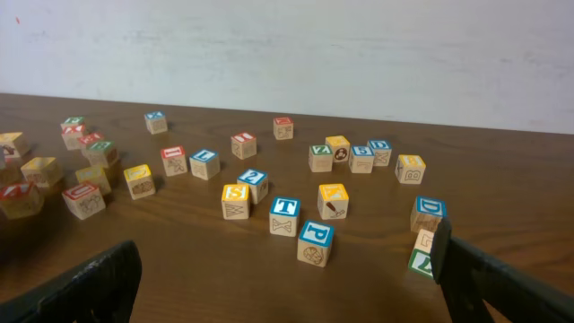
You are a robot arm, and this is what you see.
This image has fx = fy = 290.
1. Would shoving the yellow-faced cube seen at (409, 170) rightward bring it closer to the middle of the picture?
no
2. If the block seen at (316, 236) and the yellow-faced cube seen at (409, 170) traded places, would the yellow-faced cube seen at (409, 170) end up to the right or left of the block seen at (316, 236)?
left
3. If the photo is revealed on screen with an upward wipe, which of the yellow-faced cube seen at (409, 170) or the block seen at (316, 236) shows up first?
the block
